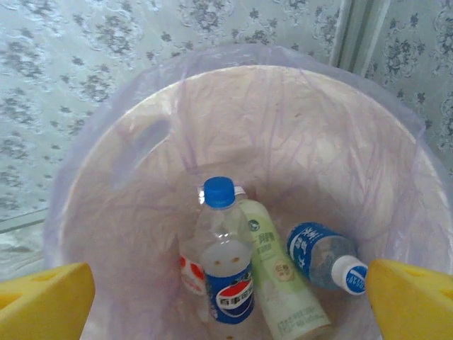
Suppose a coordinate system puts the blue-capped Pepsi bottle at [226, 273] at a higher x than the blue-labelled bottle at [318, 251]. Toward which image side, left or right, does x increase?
left
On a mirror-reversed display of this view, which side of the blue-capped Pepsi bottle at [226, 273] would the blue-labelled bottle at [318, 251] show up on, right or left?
left
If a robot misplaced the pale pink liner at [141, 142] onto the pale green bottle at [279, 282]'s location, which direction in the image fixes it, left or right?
left
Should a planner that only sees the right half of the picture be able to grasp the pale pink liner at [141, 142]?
no
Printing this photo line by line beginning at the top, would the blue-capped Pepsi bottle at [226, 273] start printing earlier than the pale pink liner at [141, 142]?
no
